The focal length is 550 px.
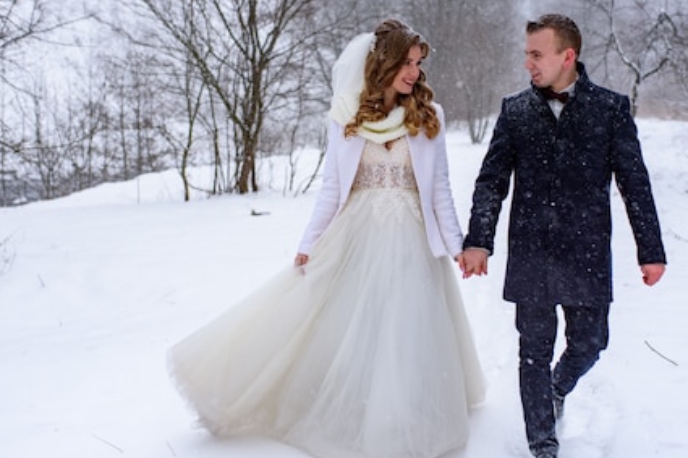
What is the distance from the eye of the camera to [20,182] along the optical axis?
707 inches

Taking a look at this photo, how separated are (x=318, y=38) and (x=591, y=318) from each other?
1021 cm

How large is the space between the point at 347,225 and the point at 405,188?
0.36 m

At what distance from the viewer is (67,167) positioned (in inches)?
734

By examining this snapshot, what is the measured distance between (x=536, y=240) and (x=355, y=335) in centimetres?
97

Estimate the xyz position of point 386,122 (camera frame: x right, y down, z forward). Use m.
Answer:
(0.21, -0.54, 2.77)

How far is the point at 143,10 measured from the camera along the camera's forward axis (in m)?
11.2

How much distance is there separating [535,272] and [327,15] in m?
10.5

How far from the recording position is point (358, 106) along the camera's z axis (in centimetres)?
285

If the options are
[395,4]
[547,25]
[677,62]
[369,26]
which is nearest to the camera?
[547,25]

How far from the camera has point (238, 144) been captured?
11.5 m

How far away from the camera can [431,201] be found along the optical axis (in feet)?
9.36

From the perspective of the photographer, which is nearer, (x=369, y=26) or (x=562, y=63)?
(x=562, y=63)

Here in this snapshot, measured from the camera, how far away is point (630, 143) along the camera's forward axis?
2.39 m

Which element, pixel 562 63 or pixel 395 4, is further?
pixel 395 4

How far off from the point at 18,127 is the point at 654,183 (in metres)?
19.4

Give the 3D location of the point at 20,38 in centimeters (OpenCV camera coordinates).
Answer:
(-354, -210, 612)

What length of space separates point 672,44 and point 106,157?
55.2ft

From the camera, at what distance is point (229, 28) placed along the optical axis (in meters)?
10.4

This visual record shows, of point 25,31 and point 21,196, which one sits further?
point 21,196

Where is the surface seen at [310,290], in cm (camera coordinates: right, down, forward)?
(-17, 31, 284)

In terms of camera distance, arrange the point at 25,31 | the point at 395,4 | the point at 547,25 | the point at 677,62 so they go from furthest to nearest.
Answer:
the point at 395,4 → the point at 677,62 → the point at 25,31 → the point at 547,25

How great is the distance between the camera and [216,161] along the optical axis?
38.3 feet
